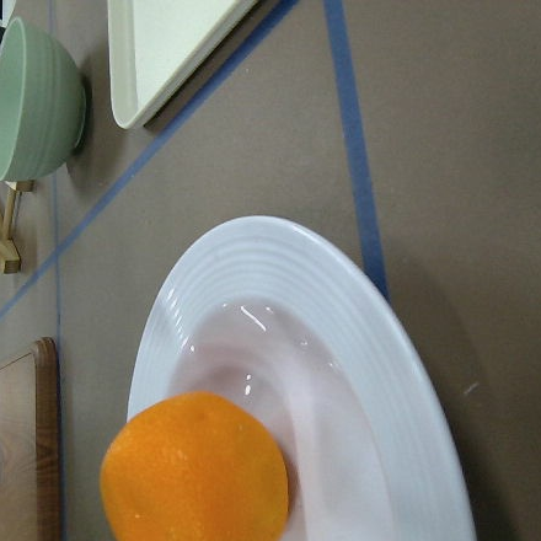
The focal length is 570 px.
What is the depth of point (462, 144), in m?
0.181
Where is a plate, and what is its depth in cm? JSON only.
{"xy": [266, 319], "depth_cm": 22.1}
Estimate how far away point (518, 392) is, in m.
0.163
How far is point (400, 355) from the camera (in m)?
0.154
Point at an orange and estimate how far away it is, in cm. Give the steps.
Position in the image: (192, 470)
Endpoints: (107, 518), (283, 463)
Apparent size = √((283 − 107)² + (518 − 463)²) = 184 px
Real size ≈ 6.6 cm
Depth = focal length × real size / apparent size = 570 × 6.6 / 184 = 20.4 cm
